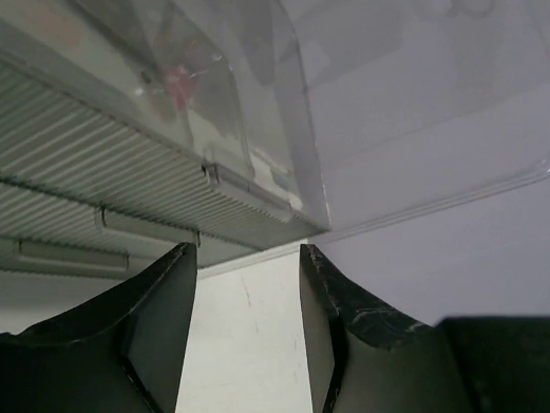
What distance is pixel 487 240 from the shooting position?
2.273ft

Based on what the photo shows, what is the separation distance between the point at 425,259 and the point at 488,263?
9.6 centimetres

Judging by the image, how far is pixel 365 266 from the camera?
2.524 feet

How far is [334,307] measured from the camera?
0.287 ft

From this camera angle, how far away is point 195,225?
0.755 feet

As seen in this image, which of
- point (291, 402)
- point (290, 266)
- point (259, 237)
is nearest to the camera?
point (259, 237)

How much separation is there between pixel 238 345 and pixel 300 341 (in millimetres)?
176

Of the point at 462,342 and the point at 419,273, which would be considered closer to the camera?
the point at 462,342

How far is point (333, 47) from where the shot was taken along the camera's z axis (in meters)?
0.427

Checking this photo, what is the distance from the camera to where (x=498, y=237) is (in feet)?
2.253

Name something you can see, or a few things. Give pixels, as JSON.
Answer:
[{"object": "ribbed drawer fronts", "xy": [69, 160]}]

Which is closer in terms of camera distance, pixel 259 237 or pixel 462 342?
pixel 462 342

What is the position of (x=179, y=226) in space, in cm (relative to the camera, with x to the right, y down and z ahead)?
(-5.2, 1.1, 22.4)

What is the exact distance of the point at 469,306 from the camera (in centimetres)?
68.4

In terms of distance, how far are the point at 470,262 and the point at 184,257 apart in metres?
0.672

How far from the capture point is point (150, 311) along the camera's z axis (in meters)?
0.094

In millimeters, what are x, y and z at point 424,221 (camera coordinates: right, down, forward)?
(265, 26, 742)

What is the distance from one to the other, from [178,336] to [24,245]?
4.44 inches
